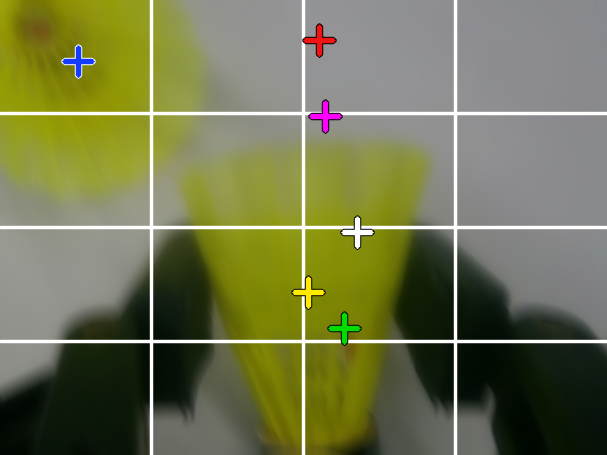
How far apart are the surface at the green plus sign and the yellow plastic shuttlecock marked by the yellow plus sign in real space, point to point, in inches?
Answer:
Roughly 0.4 inches.
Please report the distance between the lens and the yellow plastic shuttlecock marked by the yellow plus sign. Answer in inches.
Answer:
Roughly 3.1 inches.
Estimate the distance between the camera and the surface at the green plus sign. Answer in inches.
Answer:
Roughly 3.1 inches.
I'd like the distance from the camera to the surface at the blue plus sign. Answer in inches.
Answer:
Roughly 5.5 inches.
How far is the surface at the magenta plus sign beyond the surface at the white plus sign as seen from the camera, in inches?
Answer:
Roughly 2.7 inches.
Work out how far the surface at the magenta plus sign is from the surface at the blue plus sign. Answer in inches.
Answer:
Roughly 3.5 inches.
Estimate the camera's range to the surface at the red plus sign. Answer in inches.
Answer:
Roughly 6.5 inches.
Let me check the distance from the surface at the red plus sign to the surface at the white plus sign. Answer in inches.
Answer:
Roughly 4.4 inches.
